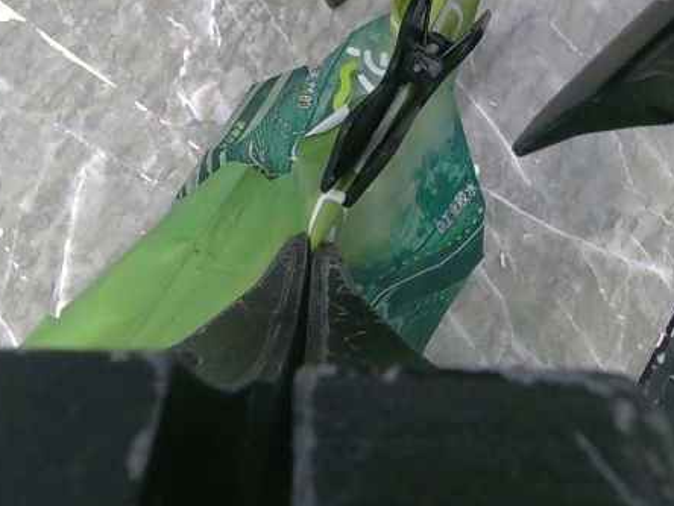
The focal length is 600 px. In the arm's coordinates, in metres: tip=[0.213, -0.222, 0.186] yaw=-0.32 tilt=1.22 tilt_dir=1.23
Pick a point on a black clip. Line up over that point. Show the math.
Black clip: pixel (424, 58)
Where the gripper would land: (311, 327)
Error right in the image ≈ 0.028 m
Error up in the image ≈ 0.055 m
Image right, in the arm's axes = (cos(yaw), sin(yaw)) = (cos(-0.32), sin(-0.32)) = (0.949, -0.315)
Image up, in the arm's axes = (-sin(yaw), cos(yaw)) = (0.315, 0.949)
Move = error right * image right + error up * image up = 0.028 * (0.949, -0.315) + 0.055 * (0.315, 0.949) = (0.044, 0.043) m
New position = tip + move = (0.213, -0.222) + (0.044, 0.043) = (0.257, -0.179) m
Length of the move = sqrt(0.044^2 + 0.043^2) = 0.062 m
Lined up before the move (within 0.02 m)? 0.062 >= 0.02, so no
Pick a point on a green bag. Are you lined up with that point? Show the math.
Green bag: pixel (410, 236)
Where the gripper would land: (311, 327)
Error right in the image ≈ 0.032 m
Error up in the image ≈ 0.018 m
Image right, in the arm's axes = (cos(yaw), sin(yaw)) = (cos(-0.32), sin(-0.32)) = (0.949, -0.315)
Image up, in the arm's axes = (-sin(yaw), cos(yaw)) = (0.315, 0.949)
Move = error right * image right + error up * image up = 0.032 * (0.949, -0.315) + 0.018 * (0.315, 0.949) = (0.036, 0.007) m
New position = tip + move = (0.213, -0.222) + (0.036, 0.007) = (0.249, -0.215) m
Length of the move = sqrt(0.036^2 + 0.007^2) = 0.037 m
Lined up (within 0.02 m)? 0.037 >= 0.02, so no
